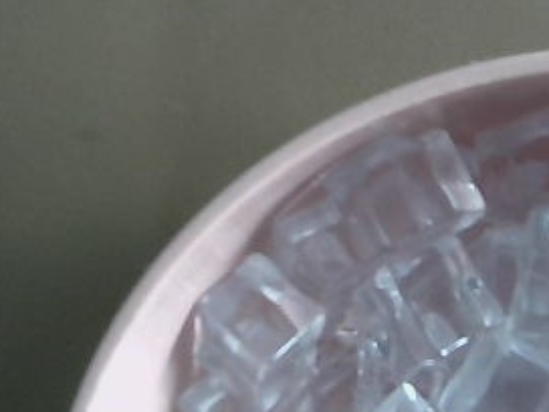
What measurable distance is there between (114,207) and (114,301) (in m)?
0.028

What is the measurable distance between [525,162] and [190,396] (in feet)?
0.299

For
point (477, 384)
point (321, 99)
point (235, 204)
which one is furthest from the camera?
point (321, 99)

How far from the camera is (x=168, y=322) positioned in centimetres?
19.3

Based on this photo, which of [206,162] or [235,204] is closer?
[235,204]

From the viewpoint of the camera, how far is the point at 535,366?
0.196 meters

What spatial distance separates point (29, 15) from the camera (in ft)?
0.860

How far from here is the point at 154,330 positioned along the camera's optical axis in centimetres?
18.6

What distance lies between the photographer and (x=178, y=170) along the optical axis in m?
0.264

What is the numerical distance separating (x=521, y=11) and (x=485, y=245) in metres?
0.080

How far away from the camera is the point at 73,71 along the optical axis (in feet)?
0.863

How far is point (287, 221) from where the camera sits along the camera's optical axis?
204 mm

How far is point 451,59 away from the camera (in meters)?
0.251

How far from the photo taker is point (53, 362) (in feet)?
0.910

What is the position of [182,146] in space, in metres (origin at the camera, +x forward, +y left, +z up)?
(0.263, 0.026, 0.017)

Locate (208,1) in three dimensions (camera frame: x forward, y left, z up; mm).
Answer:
(256, 18, 57)

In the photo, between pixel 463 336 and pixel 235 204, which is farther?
pixel 463 336

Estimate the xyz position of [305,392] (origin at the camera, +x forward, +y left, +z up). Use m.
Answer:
(0.213, -0.007, -0.042)

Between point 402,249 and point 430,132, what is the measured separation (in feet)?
0.084

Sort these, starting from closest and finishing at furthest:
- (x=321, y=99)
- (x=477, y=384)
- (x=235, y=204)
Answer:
1. (x=235, y=204)
2. (x=477, y=384)
3. (x=321, y=99)

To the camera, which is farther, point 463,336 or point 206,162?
point 206,162

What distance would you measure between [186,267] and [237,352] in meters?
0.038
